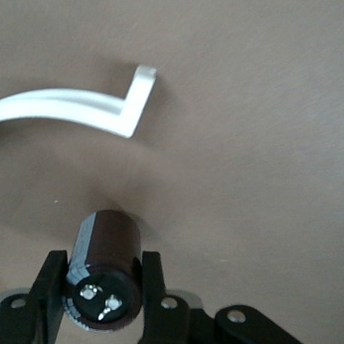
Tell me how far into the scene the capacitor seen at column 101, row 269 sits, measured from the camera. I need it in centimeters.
13.1

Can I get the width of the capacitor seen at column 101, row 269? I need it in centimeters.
2.6

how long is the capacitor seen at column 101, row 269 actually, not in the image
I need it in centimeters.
4.9

